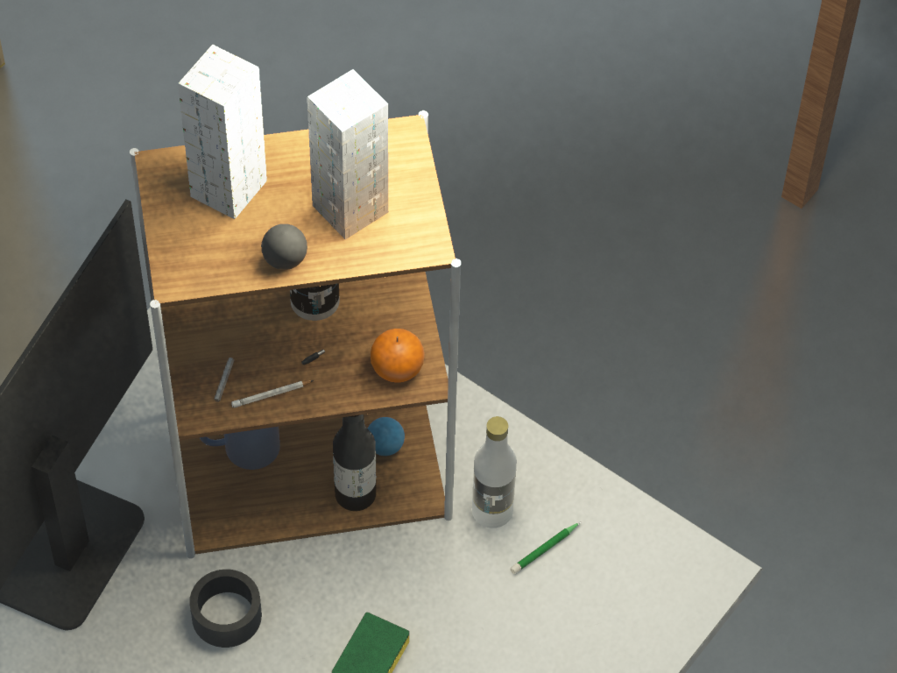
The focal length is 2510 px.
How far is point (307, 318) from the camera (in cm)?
343.8
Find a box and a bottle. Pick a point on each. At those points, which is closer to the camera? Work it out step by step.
Box: pixel (349, 153), depth ≈ 299.8 cm
Bottle: pixel (494, 477), depth ≈ 351.2 cm
Compare the depths: 299.8 < 351.2
Closer: box
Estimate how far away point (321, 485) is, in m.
3.653
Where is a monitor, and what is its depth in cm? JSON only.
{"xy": [60, 429], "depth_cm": 340.1}
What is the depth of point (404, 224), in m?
3.148
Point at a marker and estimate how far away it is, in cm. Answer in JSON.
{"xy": [542, 549], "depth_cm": 359.7}
